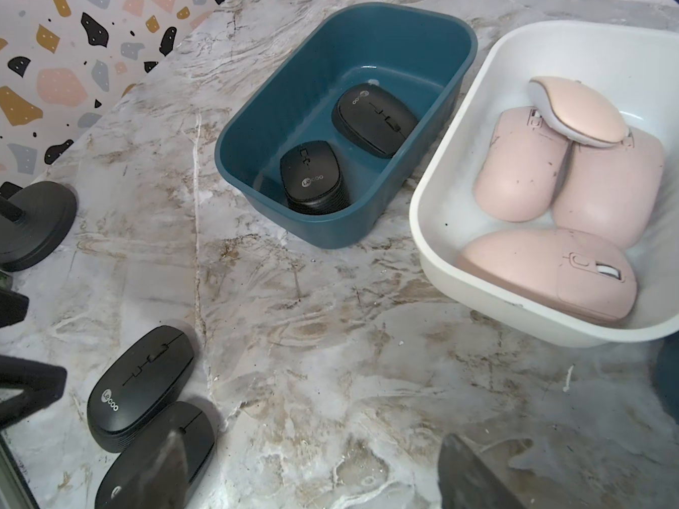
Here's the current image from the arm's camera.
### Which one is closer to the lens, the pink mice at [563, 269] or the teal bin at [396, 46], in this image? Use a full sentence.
For the pink mice at [563, 269] versus the teal bin at [396, 46], closer to the camera is the pink mice.

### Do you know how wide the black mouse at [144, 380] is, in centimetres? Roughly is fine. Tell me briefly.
Edge to edge, the black mouse at [144, 380] spans 6 centimetres.

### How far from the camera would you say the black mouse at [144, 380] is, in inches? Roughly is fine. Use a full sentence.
The camera sees the black mouse at [144, 380] at a depth of 11 inches.

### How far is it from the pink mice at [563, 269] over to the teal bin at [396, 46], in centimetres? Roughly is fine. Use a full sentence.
The direct distance between the pink mice at [563, 269] and the teal bin at [396, 46] works out to 28 centimetres.

